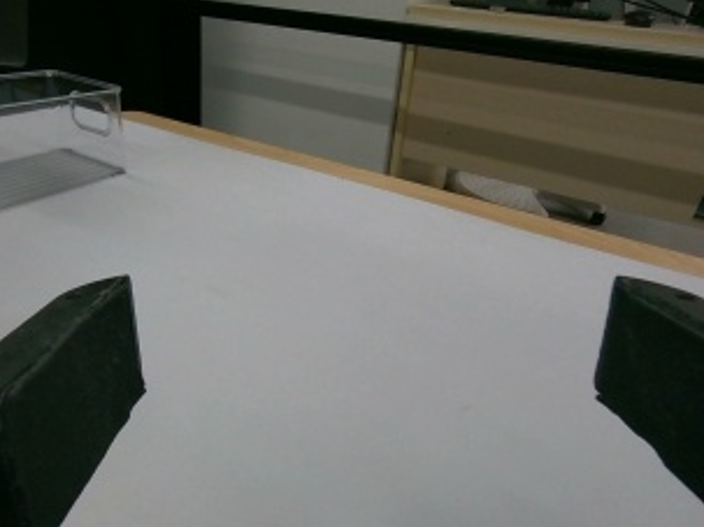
Point (472, 456) is at a depth of 20.8 centimeters.
In the real scene, point (698, 89) and point (637, 138) are separated by 15.3 centimeters, point to point.
The segment joining point (472, 456) and point (537, 154) has a length of 133.8 centimeters.
Relative to the camera, point (698, 89) sits at a depth of 117.8 centimeters.
Measured from the camera, point (217, 298) is 28.8 centimeters away.
The straight-line distance between point (217, 298) and point (558, 265) is 23.8 centimeters.
The camera is separated from point (537, 154) by 140.9 centimeters.
